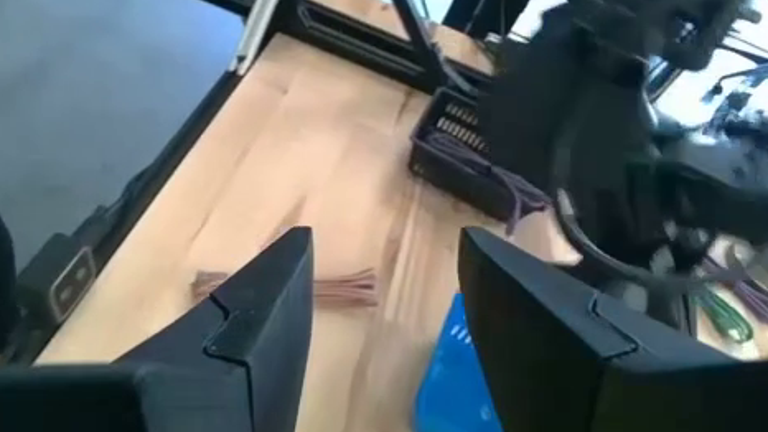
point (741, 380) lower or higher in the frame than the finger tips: Lower.
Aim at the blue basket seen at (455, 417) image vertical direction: Down.
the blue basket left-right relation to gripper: Right.
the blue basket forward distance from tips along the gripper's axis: 19 cm.
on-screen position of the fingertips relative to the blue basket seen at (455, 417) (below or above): Above.
